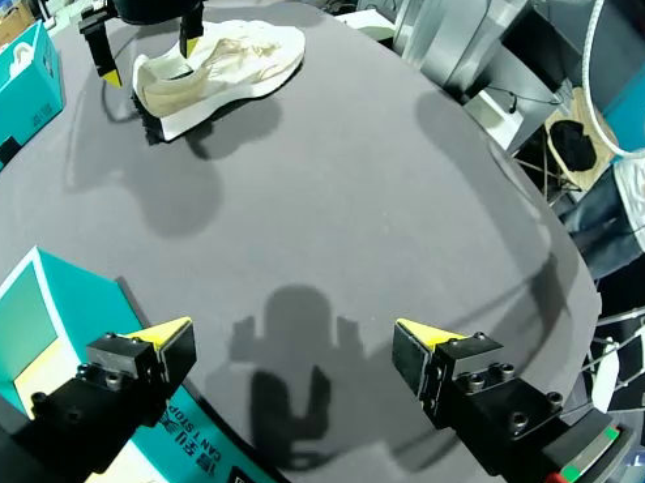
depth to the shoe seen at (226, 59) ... 0.278 m.
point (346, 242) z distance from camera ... 0.319 m.
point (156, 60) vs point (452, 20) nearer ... Point (156, 60).
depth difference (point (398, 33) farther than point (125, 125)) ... 0.407 m.
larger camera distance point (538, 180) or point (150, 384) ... Point (538, 180).
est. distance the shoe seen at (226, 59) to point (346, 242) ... 0.275 m.
